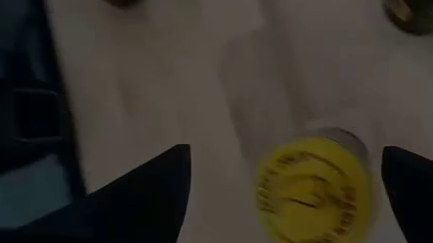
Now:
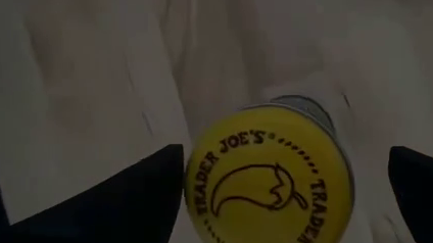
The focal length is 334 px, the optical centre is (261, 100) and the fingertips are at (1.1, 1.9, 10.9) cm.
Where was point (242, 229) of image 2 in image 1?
[295, 223]
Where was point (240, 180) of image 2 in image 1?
[292, 187]
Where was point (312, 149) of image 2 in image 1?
[342, 165]
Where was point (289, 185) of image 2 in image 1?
[327, 190]
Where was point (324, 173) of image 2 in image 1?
[351, 181]
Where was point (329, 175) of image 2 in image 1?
[355, 182]
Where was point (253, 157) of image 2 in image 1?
[301, 171]
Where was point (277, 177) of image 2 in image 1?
[318, 185]
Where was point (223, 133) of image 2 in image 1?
[278, 155]
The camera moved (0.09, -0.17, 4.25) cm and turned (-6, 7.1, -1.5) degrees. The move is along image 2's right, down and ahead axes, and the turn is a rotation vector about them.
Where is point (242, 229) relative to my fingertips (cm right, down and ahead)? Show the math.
Match in image 1: (295, 223)
Lens distortion: small
Without the rotation = (295, 223) rotated by (6, -7.1, 1.5) degrees = (250, 184)
Disparity in y = 184 - 229 = -45 px
Pixels from centre = 184 - 100 = 84 px
Depth = (focal length · move down - pixels from centre · move ahead) / disparity = (334 · (-0.17) - 84 · 4.25) / (-45) = (-56.78 - 357) / (-45) = -413.78 / (-45) = 9.2 cm
Right of the camera = (x - centre x) · depth / focal length = (242 - 261) · 9.2 / 334 = -0.5 cm
Down from the camera = (y - centre y) · depth / focal length = (229 - 100) · 9.2 / 334 = 3.6 cm
From the fingertips = (right, down, depth) - fingertips = (-0.5, 3.6, 9.2) - (1.1, 1.9, 10.9) = (-1.6, 1.7, -1.7) cm
Is that point where the fingertips would close? yes
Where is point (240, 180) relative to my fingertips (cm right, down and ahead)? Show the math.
Match in image 1: (292, 187)
Lens distortion: small
Without the rotation = (292, 187) rotated by (6, -7.1, 1.5) degrees = (248, 150)
Disparity in y = 150 - 180 = -30 px
Pixels from centre = 150 - 100 = 50 px
Depth = (focal length · move down - pixels from centre · move ahead) / disparity = (334 · (-0.17) - 50 · 4.25) / (-30) = (-56.78 - 212.5) / (-30) = -269.28 / (-30) = 9.0 cm
Right of the camera = (x - centre x) · depth / focal length = (240 - 261) · 9.0 / 334 = -0.6 cm
Down from the camera = (y - centre y) · depth / focal length = (180 - 100) · 9.0 / 334 = 2.2 cm
From the fingertips = (right, down, depth) - fingertips = (-0.6, 2.2, 9.0) - (1.1, 1.9, 10.9) = (-1.7, 0.3, -1.9) cm
Is that point where the fingertips would close? yes
